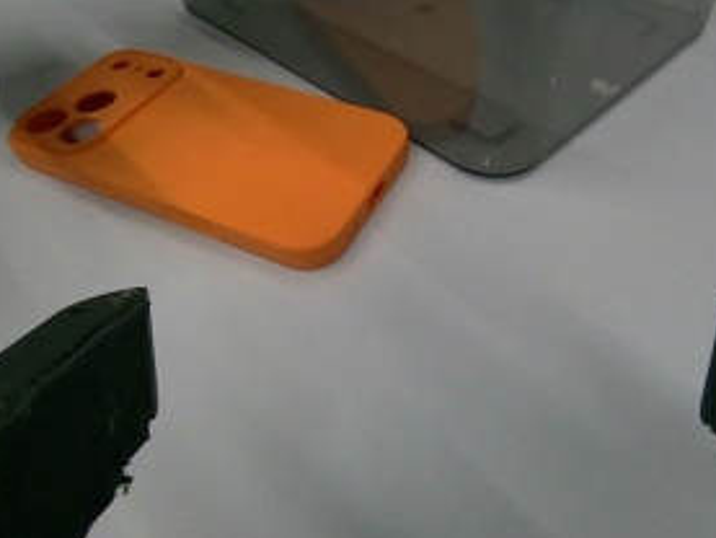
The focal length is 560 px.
please estimate depth for the spot at <598, 500>
I need it in inches.
=> ~5.2 inches.
Estimate how far from the lens the spot at <236, 133> is. I need it in inches.
=> ~8.5 inches.
What distance separates the spot at <52, 384> from the spot at <236, 133>, in inches?
=> ~6.4 inches.
camera to the spot at <192, 301> distance pls
I need it in inches.
=> ~7.1 inches.
